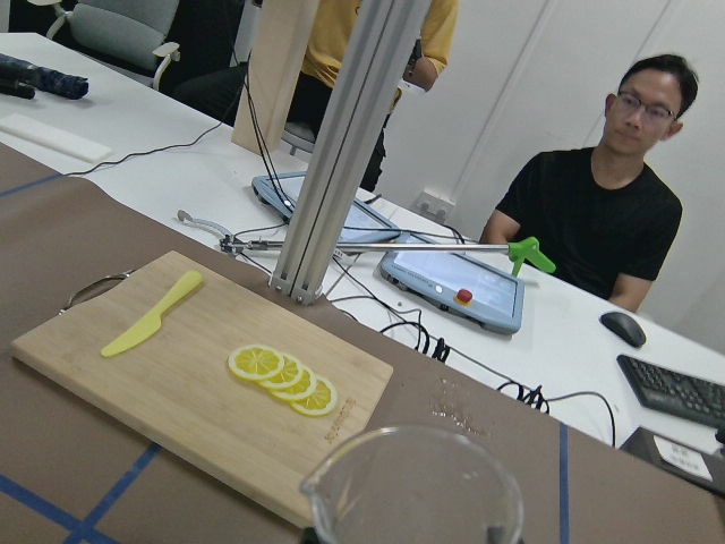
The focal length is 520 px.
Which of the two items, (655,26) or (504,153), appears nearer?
(655,26)

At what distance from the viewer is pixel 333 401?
56.1 centimetres

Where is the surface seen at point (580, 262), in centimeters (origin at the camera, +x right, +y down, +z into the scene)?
(62.3, -2.3, 150.7)

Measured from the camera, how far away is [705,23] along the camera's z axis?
2.006m

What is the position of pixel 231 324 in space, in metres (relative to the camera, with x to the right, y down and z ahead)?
(-0.154, 0.064, 0.612)

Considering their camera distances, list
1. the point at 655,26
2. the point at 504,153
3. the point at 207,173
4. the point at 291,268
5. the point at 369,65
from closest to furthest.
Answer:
the point at 369,65 < the point at 291,268 < the point at 207,173 < the point at 655,26 < the point at 504,153

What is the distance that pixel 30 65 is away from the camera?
1.179 metres

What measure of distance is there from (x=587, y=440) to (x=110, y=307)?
60.7 cm

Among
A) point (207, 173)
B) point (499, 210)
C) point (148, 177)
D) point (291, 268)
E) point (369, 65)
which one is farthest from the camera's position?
point (499, 210)

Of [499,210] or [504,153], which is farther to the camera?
[504,153]

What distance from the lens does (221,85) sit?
5.057 ft

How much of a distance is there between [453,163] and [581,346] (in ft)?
5.223

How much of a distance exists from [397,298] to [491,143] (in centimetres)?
166.5

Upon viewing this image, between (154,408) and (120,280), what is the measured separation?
0.699 ft

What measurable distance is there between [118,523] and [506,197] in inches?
54.95

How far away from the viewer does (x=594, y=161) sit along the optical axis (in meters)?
1.469

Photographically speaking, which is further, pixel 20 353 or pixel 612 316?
pixel 612 316

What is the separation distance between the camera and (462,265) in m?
1.147

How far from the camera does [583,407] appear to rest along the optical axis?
3.015ft

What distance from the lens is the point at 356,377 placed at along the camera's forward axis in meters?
0.608

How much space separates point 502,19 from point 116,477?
2.296 m

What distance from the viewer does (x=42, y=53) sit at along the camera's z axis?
139.3 centimetres

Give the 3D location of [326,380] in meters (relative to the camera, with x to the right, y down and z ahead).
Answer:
(-0.041, 0.123, 0.584)
